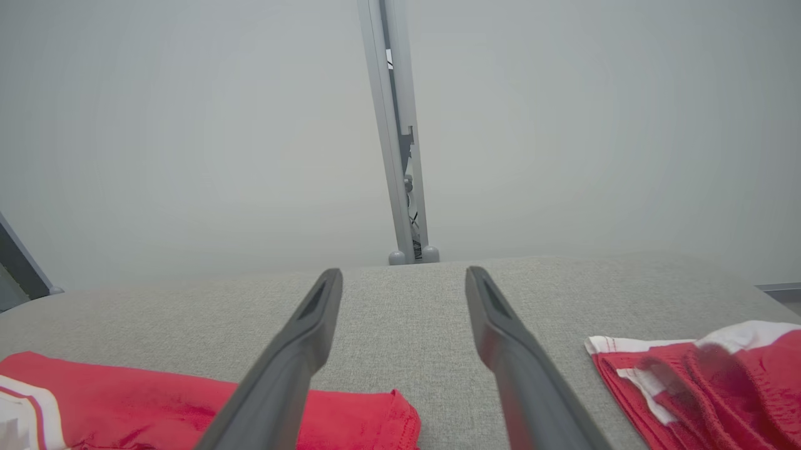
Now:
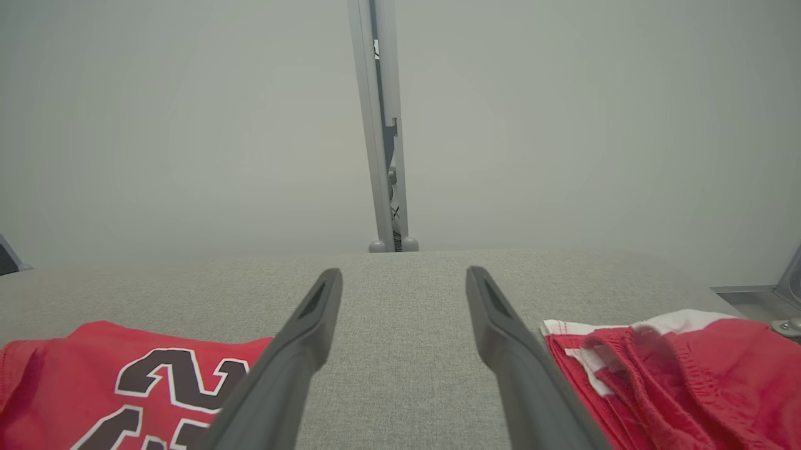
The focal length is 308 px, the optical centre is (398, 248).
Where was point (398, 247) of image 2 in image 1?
[418, 256]
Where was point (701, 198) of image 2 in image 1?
[739, 191]
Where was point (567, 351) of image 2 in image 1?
[619, 372]
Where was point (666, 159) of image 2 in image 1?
[700, 152]
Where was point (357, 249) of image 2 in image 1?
[377, 262]
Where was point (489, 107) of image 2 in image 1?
[507, 108]
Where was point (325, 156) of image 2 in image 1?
[341, 168]
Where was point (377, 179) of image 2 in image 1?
[394, 187]
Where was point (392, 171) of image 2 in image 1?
[407, 179]
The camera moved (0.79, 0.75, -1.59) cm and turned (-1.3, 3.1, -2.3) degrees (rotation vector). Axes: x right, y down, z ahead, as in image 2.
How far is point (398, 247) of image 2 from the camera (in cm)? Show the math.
Match in image 1: (418, 256)
Lens distortion: small
Without the rotation = (418, 256) rotated by (1.3, -3.1, 2.3) degrees = (401, 249)
Shift in x = 401 − 398 = 3 px, too small to triangulate
Estimated depth ≈ 74.1 cm
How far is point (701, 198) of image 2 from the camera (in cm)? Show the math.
Match in image 1: (739, 191)
Lens distortion: too large to triangulate
Estimated depth ≈ 61.7 cm
